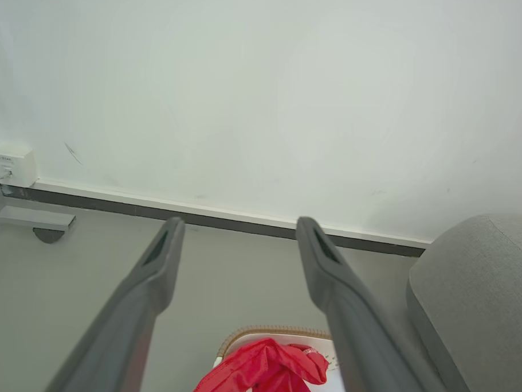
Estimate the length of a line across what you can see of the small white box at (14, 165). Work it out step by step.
Actual size ≈ 11.0 cm
Opposite edges: (8, 144), (21, 186)
Size in the image = √((21 − 8)² + (186 − 144)²) = 44 px
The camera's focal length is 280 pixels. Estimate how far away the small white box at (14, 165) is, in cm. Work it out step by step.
Depth = focal length × actual size / size in the image = 280 × 11.0 / 44 = 70.0 cm
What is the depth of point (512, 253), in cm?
47.2
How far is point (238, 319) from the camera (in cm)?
63.1
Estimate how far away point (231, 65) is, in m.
0.605
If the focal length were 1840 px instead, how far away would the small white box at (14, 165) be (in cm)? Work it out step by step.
Depth = focal length × actual size / size in the image = 1840 × 11.0 / 44 = 460.0 cm
